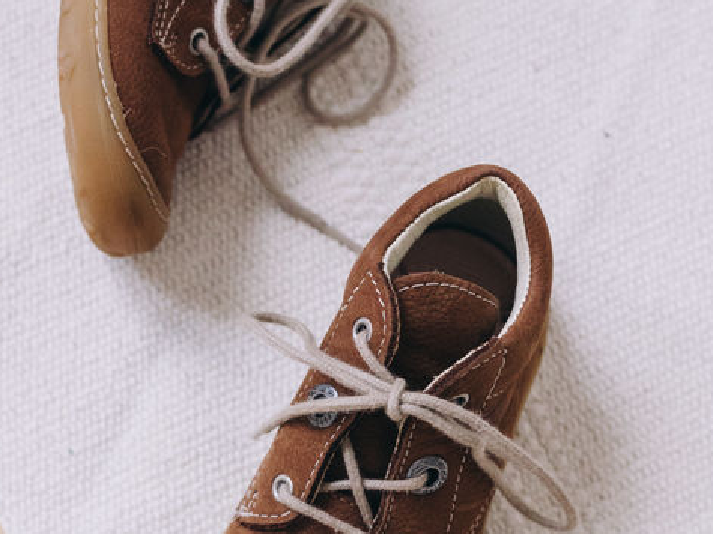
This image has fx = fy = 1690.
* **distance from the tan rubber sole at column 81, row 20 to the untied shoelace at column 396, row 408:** 12 cm
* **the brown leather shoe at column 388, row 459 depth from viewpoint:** 41 cm
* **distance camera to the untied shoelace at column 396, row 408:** 39 cm
